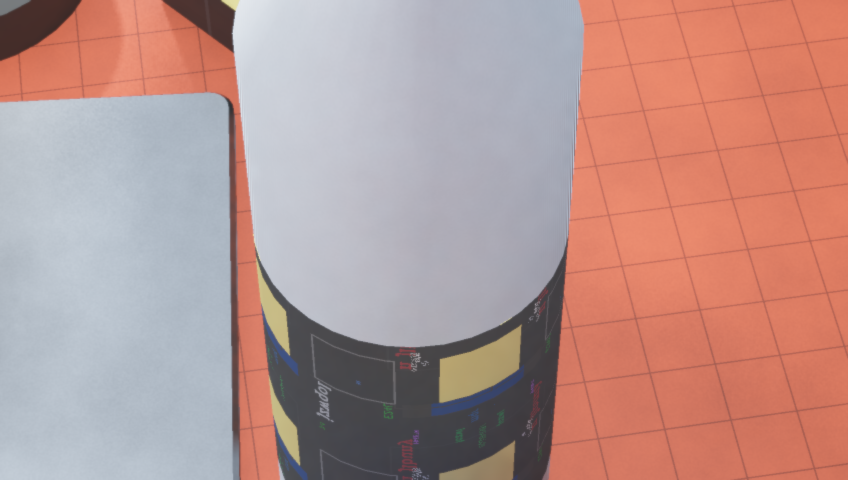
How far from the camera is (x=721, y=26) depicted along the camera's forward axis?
87.8 cm

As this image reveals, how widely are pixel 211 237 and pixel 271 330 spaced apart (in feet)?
0.54

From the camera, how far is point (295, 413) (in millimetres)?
661

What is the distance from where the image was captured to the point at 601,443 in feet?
2.51

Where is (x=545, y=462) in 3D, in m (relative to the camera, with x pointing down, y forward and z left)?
(0.069, 0.707, -0.038)

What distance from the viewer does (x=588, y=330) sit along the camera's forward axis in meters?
0.79

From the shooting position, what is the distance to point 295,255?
59.0 cm

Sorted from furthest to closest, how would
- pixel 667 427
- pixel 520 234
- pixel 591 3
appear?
pixel 591 3, pixel 667 427, pixel 520 234

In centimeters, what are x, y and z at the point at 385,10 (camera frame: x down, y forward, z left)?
(-5.3, 52.5, 0.9)

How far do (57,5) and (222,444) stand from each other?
0.21 metres

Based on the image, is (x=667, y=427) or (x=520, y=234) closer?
(x=520, y=234)

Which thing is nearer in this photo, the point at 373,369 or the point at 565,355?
the point at 373,369

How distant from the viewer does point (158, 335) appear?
777 mm

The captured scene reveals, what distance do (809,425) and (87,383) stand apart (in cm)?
24.5

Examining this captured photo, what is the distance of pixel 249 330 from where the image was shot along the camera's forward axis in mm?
794

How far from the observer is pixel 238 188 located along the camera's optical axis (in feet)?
2.73

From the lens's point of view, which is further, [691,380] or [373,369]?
[691,380]

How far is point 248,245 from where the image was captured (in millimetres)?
816

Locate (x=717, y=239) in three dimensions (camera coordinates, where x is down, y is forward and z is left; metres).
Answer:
(0.000, 0.817, -0.106)

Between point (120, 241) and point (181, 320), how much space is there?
41 mm

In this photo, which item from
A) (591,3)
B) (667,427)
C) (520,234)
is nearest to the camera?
(520,234)

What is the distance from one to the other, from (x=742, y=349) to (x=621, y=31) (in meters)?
0.15

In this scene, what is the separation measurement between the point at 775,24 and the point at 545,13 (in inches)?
13.74
